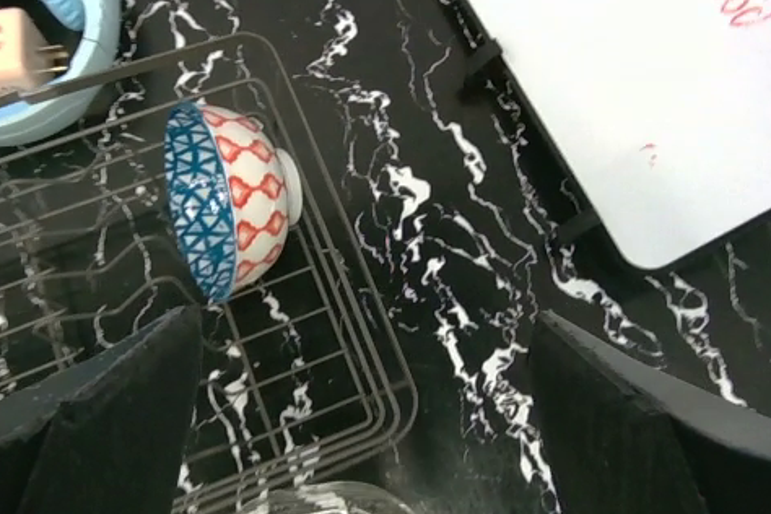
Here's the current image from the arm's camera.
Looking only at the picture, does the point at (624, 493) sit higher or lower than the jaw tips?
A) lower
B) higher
A
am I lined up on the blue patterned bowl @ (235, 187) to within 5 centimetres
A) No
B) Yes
A
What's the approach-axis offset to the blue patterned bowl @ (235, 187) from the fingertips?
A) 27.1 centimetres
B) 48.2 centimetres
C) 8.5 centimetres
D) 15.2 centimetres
D
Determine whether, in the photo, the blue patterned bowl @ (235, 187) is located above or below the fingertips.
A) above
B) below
A
